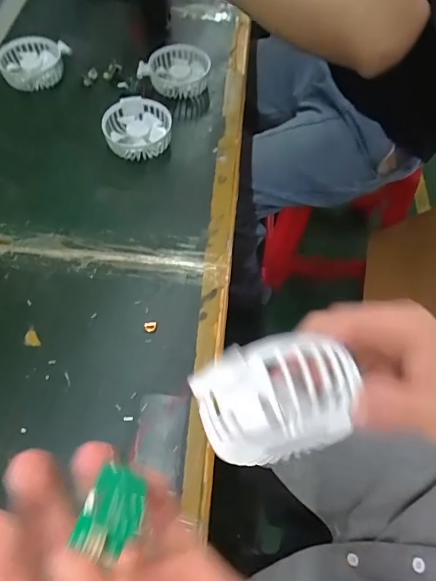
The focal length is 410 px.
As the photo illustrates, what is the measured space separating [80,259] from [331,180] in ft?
1.706

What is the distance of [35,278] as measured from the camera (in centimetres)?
45.5

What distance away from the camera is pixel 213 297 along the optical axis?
1.477ft

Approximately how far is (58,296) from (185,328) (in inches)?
5.64

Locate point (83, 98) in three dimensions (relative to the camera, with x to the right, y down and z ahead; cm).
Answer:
(-19.9, -28.4, 60.1)

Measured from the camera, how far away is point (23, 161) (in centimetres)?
53.3

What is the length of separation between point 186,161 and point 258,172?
0.802 ft

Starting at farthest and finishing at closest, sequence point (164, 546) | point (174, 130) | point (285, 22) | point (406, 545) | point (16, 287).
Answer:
point (174, 130), point (285, 22), point (16, 287), point (406, 545), point (164, 546)

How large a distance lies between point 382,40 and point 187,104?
0.269m

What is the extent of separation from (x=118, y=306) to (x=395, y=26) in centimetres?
45.1

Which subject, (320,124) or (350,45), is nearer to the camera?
(350,45)

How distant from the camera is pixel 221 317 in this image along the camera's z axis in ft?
1.446

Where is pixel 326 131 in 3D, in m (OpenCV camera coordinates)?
(0.199, -0.291, 0.743)

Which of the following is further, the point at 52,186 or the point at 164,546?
the point at 52,186

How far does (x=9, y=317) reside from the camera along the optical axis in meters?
0.430

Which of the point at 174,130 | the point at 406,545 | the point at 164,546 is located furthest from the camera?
the point at 174,130

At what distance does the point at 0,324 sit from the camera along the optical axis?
42.5 centimetres

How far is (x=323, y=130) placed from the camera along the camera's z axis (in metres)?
0.743

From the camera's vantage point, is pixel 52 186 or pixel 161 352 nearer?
pixel 161 352

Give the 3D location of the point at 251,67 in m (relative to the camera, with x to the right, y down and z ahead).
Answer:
(0.067, -0.448, 0.816)

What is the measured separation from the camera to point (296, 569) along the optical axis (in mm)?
428

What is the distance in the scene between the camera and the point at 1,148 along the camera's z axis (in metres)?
0.539

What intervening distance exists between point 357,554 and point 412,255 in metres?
0.702
